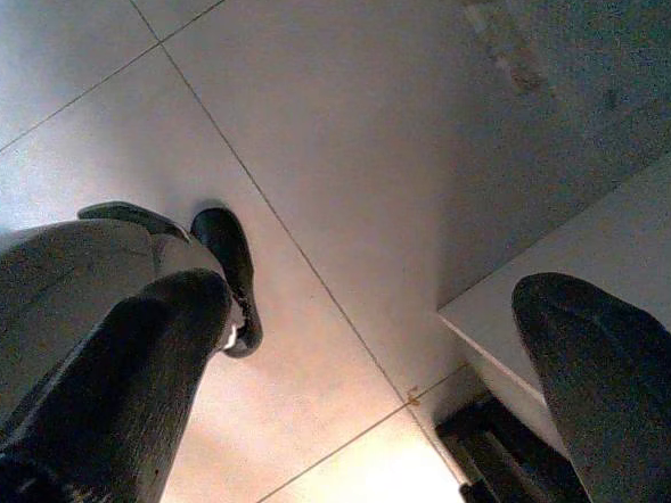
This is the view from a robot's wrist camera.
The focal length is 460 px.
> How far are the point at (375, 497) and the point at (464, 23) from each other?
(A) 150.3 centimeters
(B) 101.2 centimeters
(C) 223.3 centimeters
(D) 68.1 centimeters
D
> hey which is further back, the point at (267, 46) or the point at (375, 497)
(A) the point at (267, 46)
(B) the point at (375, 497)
B
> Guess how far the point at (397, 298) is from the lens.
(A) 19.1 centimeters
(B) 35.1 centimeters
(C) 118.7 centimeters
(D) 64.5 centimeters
D
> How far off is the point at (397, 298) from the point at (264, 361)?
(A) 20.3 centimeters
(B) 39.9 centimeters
A
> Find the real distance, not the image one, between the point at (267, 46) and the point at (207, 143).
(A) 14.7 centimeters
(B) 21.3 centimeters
A
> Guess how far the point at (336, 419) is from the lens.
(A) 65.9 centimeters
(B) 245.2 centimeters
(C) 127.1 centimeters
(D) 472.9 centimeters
A
